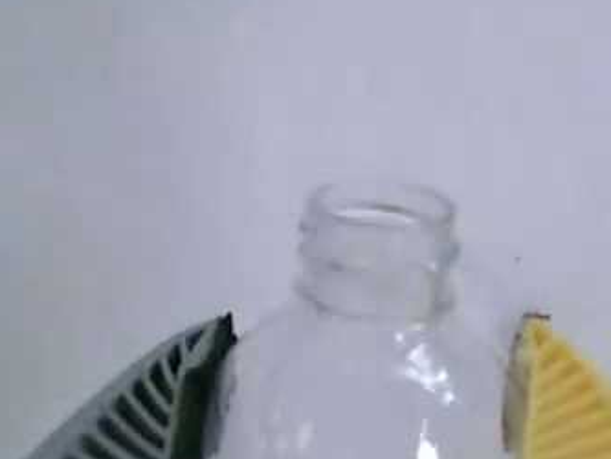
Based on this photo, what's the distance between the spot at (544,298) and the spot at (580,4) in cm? roughly 10.1 cm
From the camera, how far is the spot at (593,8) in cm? roughly 28.1 cm
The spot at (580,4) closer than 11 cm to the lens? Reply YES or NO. NO
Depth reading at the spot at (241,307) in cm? roughly 27.9 cm
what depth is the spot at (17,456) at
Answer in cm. roughly 27.8 cm
